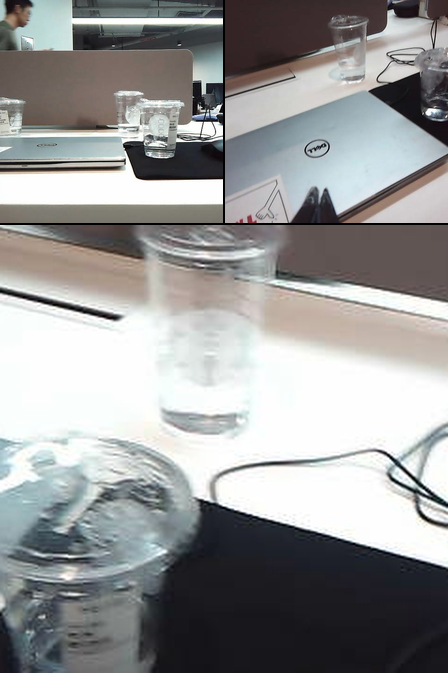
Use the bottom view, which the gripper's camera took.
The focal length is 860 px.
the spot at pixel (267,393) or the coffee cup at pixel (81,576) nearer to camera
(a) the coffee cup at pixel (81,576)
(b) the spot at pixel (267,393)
a
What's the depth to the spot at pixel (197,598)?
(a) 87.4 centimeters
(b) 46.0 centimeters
b
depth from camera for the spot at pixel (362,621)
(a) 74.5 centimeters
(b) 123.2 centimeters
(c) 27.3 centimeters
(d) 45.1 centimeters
d
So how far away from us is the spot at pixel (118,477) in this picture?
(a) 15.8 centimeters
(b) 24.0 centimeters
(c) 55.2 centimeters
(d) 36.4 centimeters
d
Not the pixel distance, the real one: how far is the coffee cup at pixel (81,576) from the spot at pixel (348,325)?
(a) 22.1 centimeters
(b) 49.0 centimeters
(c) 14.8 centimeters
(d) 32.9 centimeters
b
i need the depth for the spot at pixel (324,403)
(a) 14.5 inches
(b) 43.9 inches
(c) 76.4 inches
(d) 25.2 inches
d
